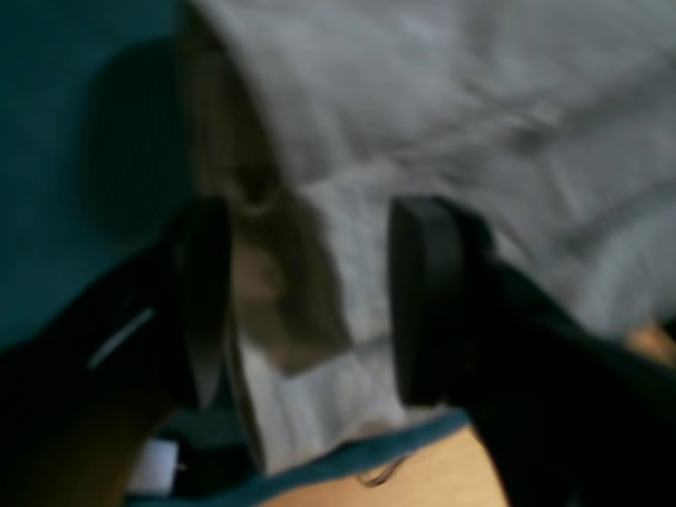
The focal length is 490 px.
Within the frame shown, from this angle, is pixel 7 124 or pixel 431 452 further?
pixel 431 452

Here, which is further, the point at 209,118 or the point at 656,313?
the point at 656,313

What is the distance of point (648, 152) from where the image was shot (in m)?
0.190

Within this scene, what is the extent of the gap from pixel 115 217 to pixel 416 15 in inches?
4.54

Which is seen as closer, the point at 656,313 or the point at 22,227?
the point at 22,227

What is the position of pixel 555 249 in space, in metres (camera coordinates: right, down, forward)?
(0.077, -0.001, 0.174)

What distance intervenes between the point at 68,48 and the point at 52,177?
39mm

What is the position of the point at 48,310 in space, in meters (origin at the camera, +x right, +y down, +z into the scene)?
(-0.090, 0.018, 0.149)

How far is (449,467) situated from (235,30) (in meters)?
0.172

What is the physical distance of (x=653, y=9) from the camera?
0.606 ft

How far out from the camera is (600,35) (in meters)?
0.179

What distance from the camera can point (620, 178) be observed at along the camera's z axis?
0.611ft

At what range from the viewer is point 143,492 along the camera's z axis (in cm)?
14.7

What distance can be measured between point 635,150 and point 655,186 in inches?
0.66

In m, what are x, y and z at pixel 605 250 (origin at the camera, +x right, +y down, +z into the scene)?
(0.099, -0.001, 0.183)

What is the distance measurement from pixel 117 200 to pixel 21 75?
4.4 centimetres

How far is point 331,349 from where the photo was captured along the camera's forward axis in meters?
0.158

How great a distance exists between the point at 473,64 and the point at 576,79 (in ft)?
0.134

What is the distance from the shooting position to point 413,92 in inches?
6.17

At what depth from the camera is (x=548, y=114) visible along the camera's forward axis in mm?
170

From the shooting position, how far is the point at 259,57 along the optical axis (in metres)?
0.148
